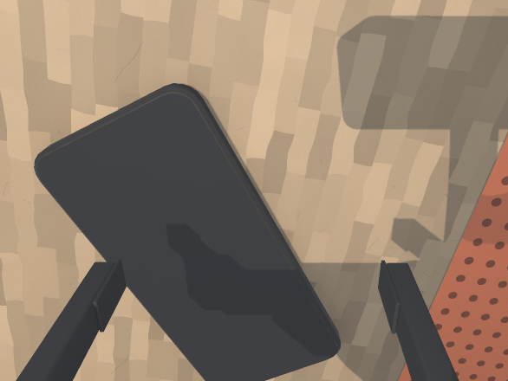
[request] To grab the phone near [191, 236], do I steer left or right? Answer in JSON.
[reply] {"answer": "left"}
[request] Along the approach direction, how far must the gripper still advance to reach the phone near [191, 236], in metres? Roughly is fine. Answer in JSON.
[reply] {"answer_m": 0.04}
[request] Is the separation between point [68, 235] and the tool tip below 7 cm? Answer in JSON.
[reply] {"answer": false}
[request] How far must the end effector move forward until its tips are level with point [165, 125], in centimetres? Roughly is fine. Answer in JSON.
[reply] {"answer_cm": 4}
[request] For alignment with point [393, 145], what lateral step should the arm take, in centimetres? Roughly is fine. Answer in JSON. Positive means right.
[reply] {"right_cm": 5}
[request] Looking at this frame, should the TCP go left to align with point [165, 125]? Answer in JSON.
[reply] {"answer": true}
